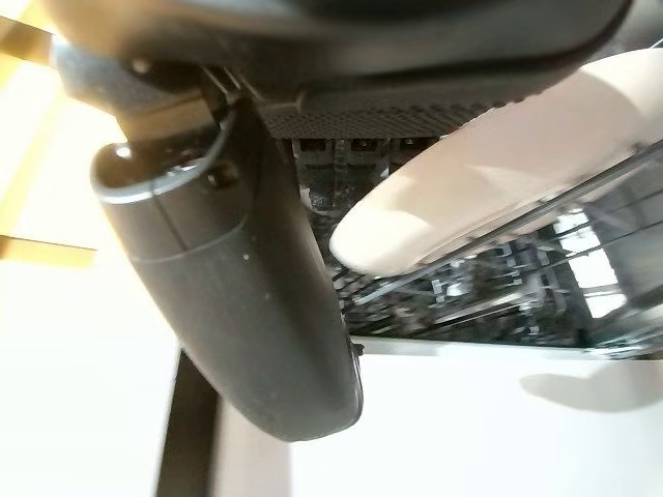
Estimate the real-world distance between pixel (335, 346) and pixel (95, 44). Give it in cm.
about 6.7 cm
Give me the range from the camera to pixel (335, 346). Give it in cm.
about 7.4 cm
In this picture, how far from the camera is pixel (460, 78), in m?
about 0.049 m
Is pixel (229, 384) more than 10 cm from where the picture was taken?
nope
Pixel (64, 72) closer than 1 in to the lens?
nope
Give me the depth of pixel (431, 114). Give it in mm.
about 64 mm
